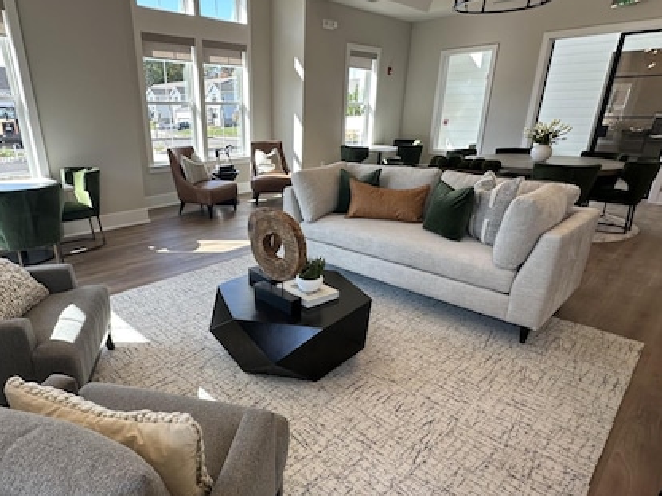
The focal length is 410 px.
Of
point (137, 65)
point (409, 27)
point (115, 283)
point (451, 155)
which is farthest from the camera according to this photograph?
point (409, 27)

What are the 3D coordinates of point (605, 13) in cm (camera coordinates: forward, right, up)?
(662, 374, 327)

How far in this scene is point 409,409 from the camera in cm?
205

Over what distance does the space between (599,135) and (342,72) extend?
161 inches

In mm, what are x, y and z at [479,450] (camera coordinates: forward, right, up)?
(1845, 626, -890)

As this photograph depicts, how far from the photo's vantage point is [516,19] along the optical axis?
24.0ft

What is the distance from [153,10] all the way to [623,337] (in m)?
5.94

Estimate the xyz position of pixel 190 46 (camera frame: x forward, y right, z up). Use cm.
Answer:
(556, -200, 279)

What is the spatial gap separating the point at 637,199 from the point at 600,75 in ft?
9.57

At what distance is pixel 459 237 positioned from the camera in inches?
122

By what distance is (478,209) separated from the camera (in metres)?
3.15

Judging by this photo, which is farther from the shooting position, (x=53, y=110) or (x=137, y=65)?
(x=137, y=65)

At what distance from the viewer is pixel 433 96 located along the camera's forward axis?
8545 millimetres

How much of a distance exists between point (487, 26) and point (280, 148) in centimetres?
419

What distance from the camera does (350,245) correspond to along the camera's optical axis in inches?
130

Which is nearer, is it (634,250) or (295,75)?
(634,250)

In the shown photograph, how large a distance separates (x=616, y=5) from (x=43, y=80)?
744 centimetres

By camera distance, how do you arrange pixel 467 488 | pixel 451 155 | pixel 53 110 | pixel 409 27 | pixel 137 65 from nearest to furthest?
pixel 467 488
pixel 53 110
pixel 137 65
pixel 451 155
pixel 409 27

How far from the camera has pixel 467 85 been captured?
26.7 ft

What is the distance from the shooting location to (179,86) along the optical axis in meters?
5.66

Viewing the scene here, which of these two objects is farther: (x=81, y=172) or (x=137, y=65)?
(x=137, y=65)

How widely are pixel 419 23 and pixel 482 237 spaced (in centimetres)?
689

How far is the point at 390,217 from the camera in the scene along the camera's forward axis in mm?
3477
